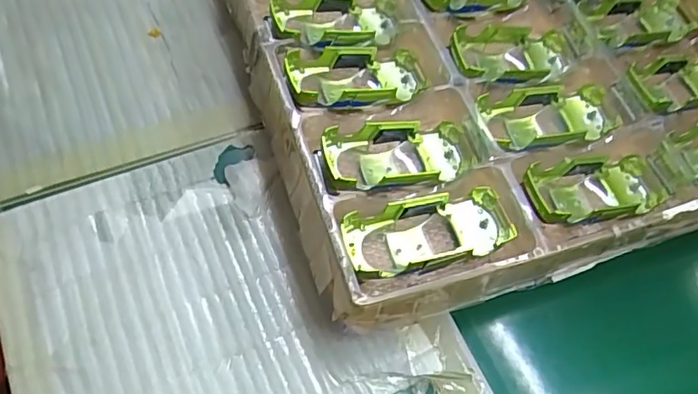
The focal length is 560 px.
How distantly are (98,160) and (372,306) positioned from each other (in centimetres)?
30.3

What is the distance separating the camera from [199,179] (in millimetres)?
519

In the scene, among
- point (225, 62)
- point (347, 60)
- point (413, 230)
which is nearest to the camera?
point (413, 230)

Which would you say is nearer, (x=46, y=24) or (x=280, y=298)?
(x=280, y=298)

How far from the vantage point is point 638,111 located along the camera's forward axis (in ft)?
1.65

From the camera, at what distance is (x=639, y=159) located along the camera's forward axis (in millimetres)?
497

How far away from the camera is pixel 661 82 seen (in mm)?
561

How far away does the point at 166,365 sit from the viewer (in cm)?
43.9

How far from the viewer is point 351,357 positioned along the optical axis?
45.8cm

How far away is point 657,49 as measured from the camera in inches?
22.23

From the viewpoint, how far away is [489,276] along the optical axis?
1.355 ft

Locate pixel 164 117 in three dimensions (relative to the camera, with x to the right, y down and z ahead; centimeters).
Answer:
(-18.4, -7.9, 55.8)

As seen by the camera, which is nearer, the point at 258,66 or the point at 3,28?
the point at 258,66

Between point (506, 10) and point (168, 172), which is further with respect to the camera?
point (506, 10)

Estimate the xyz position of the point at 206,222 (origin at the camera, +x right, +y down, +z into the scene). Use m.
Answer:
(-0.128, 0.023, 0.500)

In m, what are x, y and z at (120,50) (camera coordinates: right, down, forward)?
(-0.242, -0.155, 0.592)

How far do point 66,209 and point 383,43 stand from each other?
1.084ft

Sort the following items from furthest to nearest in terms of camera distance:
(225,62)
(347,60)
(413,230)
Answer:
(225,62) > (347,60) > (413,230)

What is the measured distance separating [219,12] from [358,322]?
0.37 metres

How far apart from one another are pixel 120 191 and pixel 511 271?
34.7 centimetres

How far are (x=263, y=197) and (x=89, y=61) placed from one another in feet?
0.80

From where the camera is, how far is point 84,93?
560 millimetres

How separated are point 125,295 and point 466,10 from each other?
0.41 meters
